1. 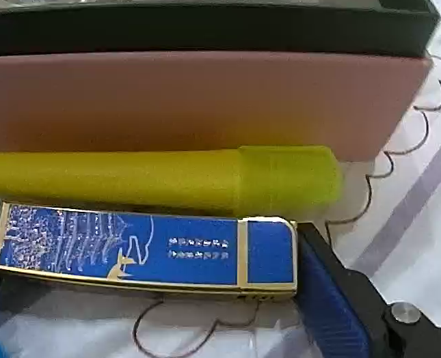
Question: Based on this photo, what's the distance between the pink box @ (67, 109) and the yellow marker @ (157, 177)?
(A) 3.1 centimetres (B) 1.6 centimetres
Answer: (A) 3.1 centimetres

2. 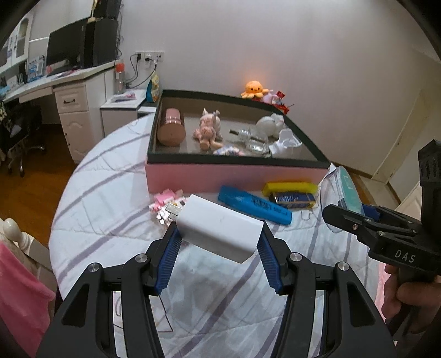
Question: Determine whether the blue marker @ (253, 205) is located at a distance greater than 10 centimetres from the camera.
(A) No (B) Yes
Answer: (B) Yes

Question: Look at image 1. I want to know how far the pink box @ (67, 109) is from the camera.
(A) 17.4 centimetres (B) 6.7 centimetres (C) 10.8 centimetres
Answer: (C) 10.8 centimetres

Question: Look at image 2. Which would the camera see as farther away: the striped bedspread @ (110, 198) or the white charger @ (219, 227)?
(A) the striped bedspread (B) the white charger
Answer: (A) the striped bedspread

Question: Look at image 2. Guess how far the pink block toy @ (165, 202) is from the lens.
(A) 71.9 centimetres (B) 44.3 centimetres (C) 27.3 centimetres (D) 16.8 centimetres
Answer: (D) 16.8 centimetres

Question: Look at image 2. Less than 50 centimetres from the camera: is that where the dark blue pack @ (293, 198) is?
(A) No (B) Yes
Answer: (B) Yes

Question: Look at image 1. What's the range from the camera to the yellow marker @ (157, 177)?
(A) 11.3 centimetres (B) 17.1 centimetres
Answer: (A) 11.3 centimetres

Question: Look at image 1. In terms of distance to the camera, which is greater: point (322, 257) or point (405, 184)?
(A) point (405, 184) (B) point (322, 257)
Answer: (A) point (405, 184)

